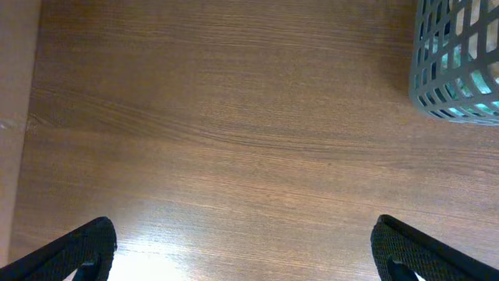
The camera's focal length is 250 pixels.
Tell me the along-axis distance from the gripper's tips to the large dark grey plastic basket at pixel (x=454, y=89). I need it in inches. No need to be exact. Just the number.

7

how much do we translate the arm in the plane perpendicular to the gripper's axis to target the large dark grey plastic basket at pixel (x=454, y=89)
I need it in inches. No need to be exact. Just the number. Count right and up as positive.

[+8, +0]

